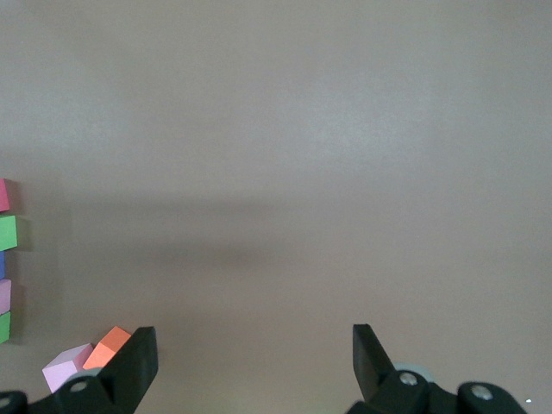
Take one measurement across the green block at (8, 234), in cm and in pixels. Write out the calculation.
Physical size ≈ 6.2 cm
Edges: (8, 216), (8, 248)
Size in the image = 248 - 216 = 32 px
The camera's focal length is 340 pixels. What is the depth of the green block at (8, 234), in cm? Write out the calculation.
Distance = focal length · physical size / size in the image = 340 · 6.2 / 32 = 65.9 cm
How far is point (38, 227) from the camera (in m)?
0.633
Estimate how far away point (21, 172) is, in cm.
61.7
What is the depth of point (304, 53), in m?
0.559
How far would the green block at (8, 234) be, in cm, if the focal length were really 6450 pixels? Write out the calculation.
Distance = focal length · physical size / size in the image = 6450 · 6.2 / 32 = 1249.7 cm
